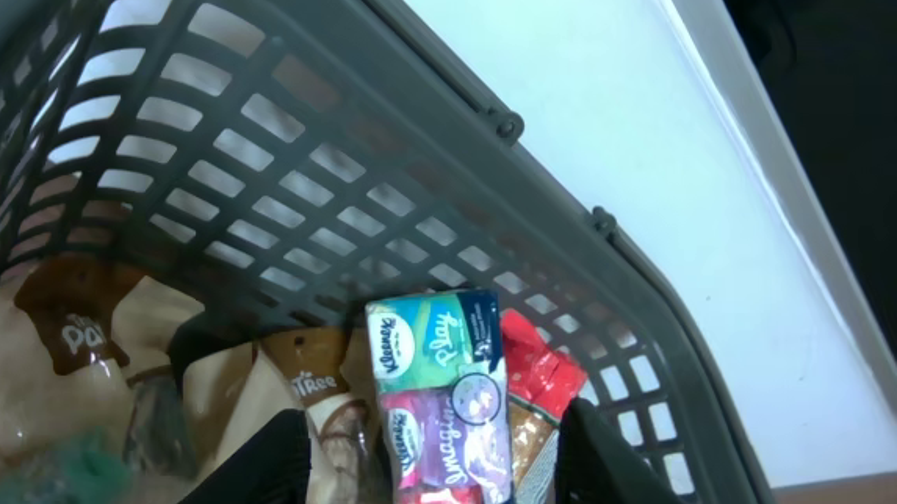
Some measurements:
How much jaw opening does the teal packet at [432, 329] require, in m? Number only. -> 0.05
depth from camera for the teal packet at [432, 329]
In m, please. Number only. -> 0.28
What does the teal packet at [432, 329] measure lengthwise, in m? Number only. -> 0.07
